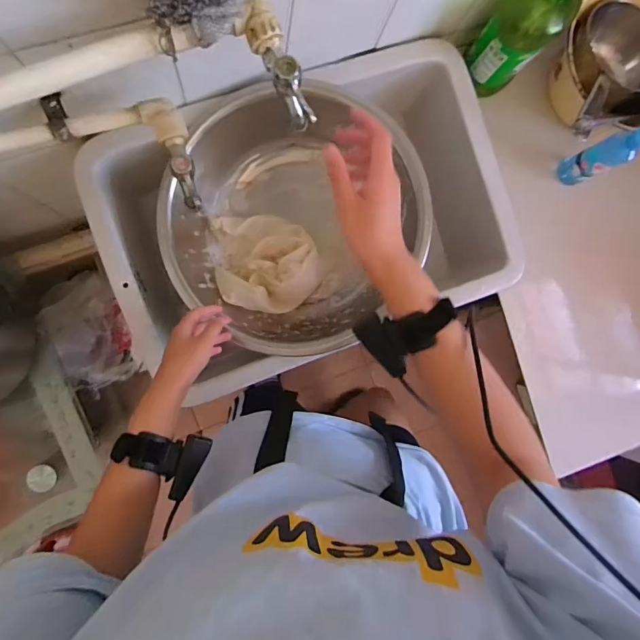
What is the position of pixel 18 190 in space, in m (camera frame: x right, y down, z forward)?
(-0.523, -0.224, 0.761)

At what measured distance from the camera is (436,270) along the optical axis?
91.3 centimetres

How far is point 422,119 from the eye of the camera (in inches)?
30.77

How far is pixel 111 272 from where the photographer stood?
63.8 centimetres

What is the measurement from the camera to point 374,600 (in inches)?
10.26

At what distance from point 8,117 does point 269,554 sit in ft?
1.663

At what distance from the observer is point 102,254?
2.076ft

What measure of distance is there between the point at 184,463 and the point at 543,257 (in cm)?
121.9

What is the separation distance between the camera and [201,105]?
0.621 m

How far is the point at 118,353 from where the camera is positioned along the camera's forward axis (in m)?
1.049

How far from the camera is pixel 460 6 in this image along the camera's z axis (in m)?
0.636

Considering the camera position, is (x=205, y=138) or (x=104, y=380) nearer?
(x=205, y=138)

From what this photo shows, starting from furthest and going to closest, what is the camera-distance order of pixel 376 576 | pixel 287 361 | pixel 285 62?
pixel 287 361
pixel 285 62
pixel 376 576

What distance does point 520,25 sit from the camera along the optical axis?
629 millimetres

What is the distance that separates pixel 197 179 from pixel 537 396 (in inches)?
51.77

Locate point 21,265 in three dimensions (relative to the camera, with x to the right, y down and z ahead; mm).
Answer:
(-555, -102, 817)

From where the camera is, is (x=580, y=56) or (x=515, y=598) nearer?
(x=515, y=598)

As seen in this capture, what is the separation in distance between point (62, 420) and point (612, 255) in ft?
4.378

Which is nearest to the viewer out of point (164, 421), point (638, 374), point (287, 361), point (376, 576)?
point (376, 576)

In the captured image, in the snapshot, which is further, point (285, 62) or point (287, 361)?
point (287, 361)

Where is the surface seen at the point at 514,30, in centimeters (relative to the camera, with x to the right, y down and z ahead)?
(28.2, -42.0, 63.7)

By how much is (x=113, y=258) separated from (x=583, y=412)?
1367mm

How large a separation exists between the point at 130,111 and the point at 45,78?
130 mm
